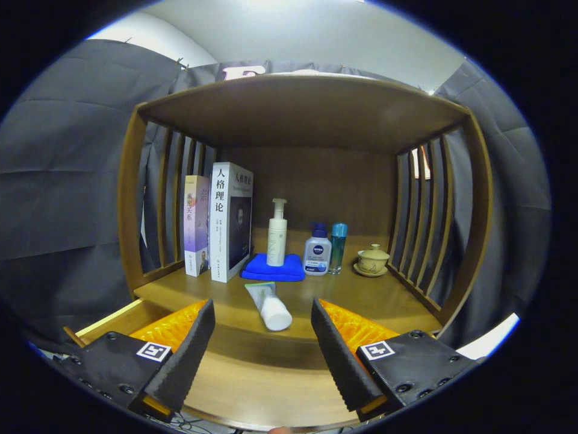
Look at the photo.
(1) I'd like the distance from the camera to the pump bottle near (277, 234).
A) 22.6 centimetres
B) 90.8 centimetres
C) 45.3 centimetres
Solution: C
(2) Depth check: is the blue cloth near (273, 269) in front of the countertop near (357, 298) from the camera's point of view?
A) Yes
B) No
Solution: B
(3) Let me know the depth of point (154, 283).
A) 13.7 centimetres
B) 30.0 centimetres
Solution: B
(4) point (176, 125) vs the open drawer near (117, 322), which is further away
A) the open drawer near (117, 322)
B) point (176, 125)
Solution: B
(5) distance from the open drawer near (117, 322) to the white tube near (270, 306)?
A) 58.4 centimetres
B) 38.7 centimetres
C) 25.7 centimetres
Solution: C
